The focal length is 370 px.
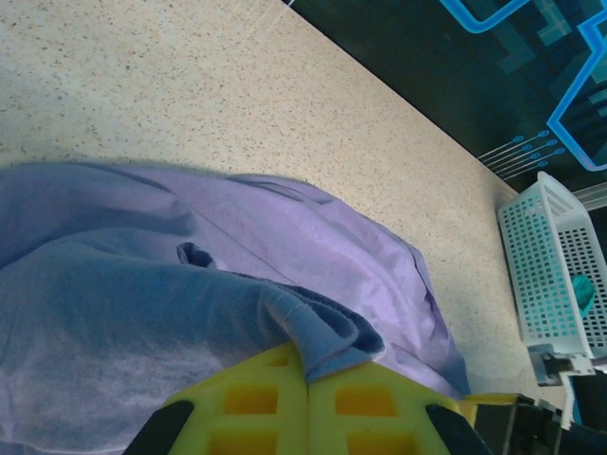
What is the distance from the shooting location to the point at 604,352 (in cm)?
70.9

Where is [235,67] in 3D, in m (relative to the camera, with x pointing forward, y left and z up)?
(0.414, 0.076, 0.179)

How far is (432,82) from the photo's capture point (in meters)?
0.62

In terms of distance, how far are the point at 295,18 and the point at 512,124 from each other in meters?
0.45

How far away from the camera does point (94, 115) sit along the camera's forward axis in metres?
0.30

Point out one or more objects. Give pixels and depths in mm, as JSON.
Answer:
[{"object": "fabric", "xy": [322, 341], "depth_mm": 77}]

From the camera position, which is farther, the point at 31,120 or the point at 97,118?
the point at 97,118

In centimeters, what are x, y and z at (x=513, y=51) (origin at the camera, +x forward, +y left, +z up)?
(55.6, -32.0, 26.7)

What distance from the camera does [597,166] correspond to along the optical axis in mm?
765

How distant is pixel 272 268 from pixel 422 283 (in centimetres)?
21.2

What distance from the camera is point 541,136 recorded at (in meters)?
0.70

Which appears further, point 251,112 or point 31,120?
point 251,112

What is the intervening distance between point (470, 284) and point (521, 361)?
17.1 centimetres

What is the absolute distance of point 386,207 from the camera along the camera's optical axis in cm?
51.4

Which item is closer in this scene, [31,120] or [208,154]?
[31,120]

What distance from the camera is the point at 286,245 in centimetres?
35.4

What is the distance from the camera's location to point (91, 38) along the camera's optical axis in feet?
1.04

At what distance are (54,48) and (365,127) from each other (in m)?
0.38
